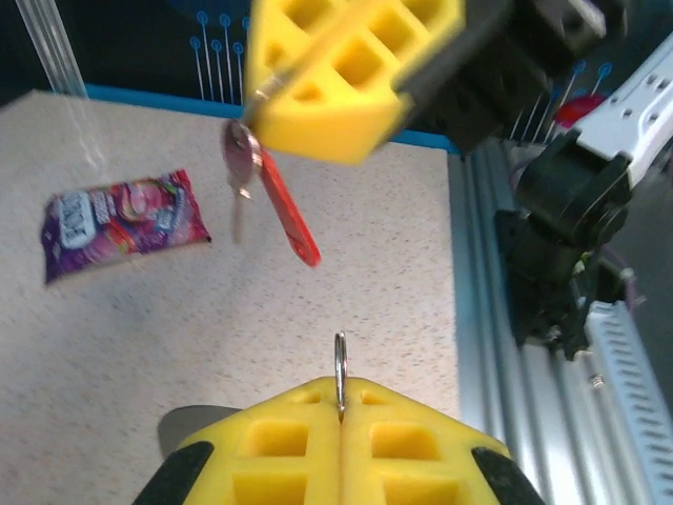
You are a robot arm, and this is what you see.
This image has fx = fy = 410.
If I put my fingers on the left side of the silvery key @ column 240, row 169, from the camera's view, are they between the silvery key @ column 240, row 169 and the purple snack packet @ column 121, row 223? -> Yes
If the purple snack packet @ column 121, row 223 and the silvery key @ column 240, row 169 were lined up directly in front of the lens without changing how far each is from it, which would be at least partly hidden, the silvery key @ column 240, row 169 or the purple snack packet @ column 121, row 223? -> The purple snack packet
If I drag the red tag @ column 286, row 208 straight away from the purple snack packet @ column 121, row 223, which way does it move in the image, right or left? -> Right
Pulled directly away from the camera, would the purple snack packet @ column 121, row 223 lead the way ahead of the red tag @ column 286, row 208? -> Yes
